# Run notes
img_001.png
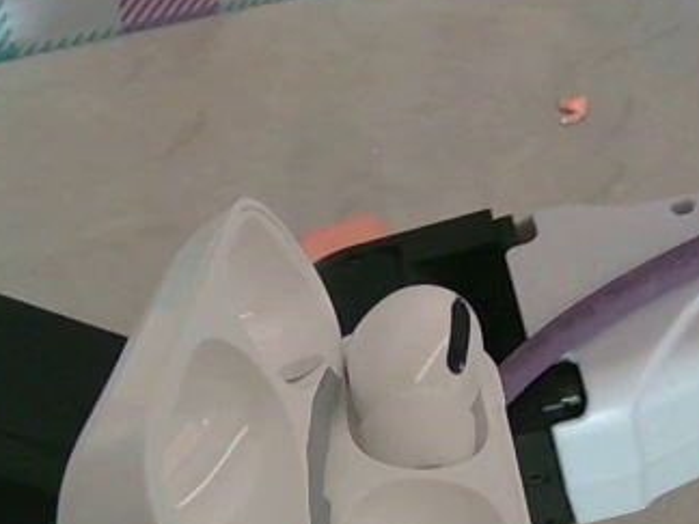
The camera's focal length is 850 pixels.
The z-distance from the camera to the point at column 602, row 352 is 0.173 m.
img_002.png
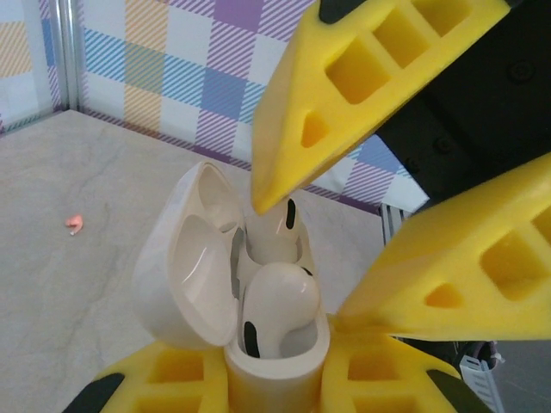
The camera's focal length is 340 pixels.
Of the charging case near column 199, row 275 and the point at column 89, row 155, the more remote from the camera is the point at column 89, row 155.
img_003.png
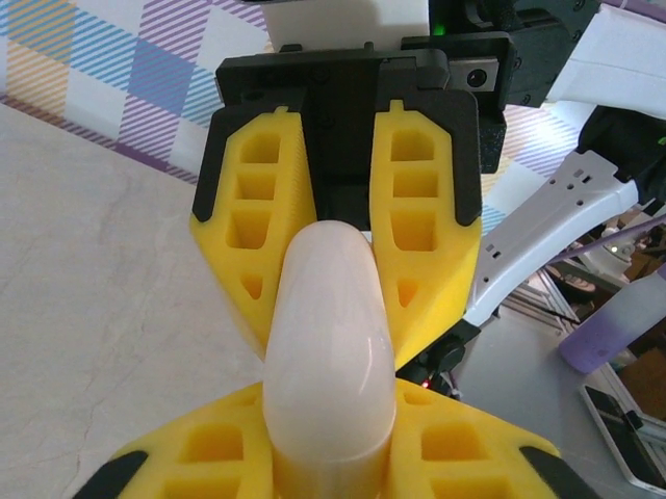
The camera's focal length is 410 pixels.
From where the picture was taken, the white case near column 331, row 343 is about 0.062 m away.
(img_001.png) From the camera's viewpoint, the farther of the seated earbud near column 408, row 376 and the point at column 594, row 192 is the point at column 594, row 192.
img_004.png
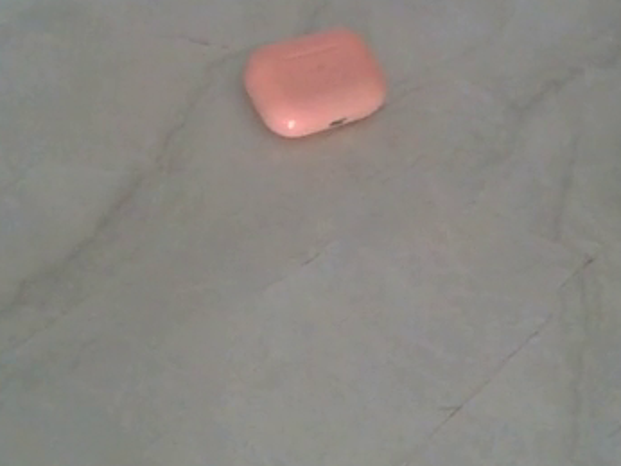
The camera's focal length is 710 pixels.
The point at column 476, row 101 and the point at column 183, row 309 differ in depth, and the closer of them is the point at column 183, row 309.
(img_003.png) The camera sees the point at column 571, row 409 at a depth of 0.650 m.
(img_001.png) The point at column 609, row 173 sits 0.631 m from the camera.
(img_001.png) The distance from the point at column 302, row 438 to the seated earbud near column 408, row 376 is 0.014 m.
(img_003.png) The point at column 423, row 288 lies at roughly 0.087 m from the camera.
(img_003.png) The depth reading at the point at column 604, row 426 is 0.635 m.
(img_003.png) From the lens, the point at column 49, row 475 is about 0.288 m away.
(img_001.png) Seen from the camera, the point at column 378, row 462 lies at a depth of 0.082 m.
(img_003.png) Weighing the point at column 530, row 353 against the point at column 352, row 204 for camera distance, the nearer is the point at column 352, row 204.
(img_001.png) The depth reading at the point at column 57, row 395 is 0.190 m.
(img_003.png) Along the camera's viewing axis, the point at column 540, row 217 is 0.389 m out.
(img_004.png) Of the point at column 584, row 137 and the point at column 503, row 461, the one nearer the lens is the point at column 503, row 461.
